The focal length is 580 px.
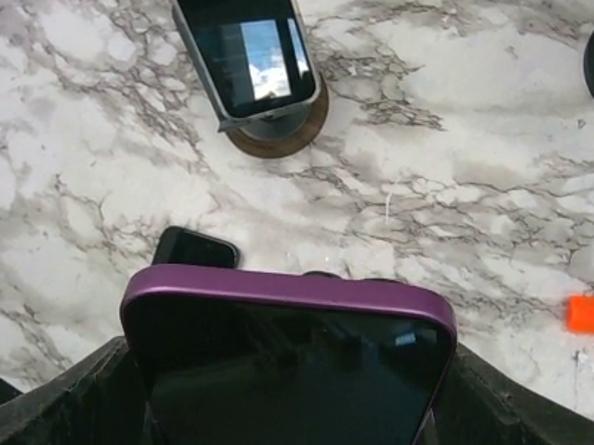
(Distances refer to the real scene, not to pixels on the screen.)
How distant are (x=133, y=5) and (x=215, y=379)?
501mm

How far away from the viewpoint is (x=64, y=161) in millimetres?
533

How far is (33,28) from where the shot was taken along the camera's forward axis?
0.574 m

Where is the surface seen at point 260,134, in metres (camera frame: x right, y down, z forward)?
(-0.030, -0.071, 0.483)

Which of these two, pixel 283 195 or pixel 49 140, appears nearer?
pixel 283 195

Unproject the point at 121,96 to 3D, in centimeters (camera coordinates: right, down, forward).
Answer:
(-15.8, -11.2, 53.6)

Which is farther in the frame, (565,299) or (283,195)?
(283,195)

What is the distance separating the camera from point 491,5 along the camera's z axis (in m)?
0.484

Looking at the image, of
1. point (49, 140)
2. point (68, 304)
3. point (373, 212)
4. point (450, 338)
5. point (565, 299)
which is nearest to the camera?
point (450, 338)

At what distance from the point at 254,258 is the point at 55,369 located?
0.197 m

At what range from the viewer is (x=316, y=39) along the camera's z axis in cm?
50.9

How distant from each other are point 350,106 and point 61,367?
12.95 inches

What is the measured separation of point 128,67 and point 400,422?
478mm

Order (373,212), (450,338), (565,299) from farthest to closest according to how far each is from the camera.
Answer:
(373,212)
(565,299)
(450,338)

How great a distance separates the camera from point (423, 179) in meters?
0.461

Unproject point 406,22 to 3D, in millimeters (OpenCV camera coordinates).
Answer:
(91, -166, 495)

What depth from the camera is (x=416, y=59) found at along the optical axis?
486 mm

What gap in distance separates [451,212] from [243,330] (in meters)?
0.353

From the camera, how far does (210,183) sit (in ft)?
1.633

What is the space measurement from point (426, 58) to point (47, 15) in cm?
36.1

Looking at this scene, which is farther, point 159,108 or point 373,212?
point 159,108

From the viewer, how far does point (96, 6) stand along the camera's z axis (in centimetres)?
56.4

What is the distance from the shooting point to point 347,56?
499mm
